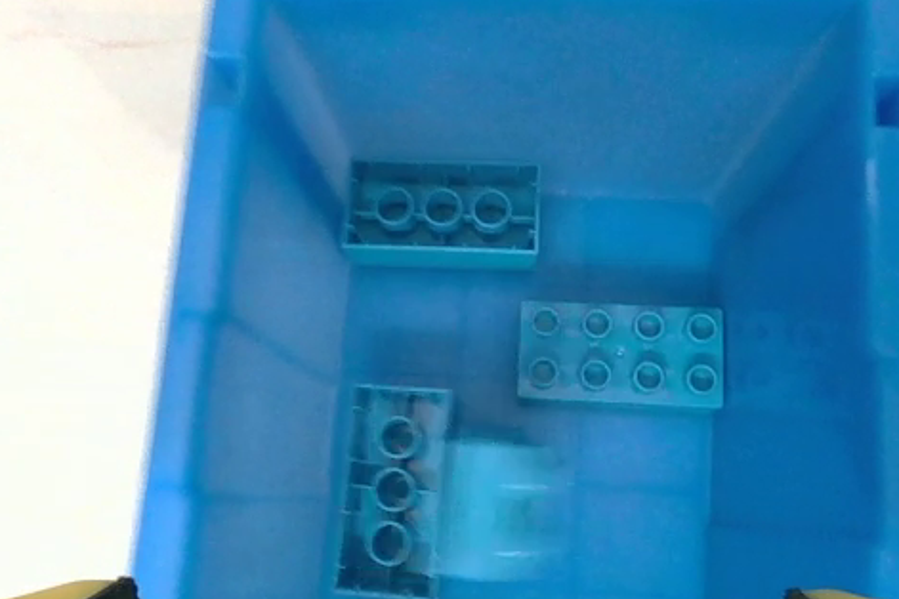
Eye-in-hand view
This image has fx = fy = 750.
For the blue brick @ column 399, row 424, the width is three centimetres.
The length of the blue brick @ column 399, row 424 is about six centimetres.
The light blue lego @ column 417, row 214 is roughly three centimetres across.
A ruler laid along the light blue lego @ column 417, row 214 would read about six centimetres.
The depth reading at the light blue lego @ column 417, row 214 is twenty-five centimetres.
